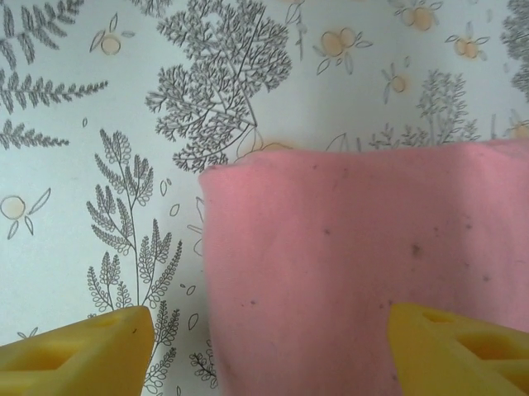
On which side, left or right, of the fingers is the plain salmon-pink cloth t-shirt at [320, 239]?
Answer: right
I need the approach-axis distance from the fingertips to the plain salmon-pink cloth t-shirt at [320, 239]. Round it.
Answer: 5 centimetres
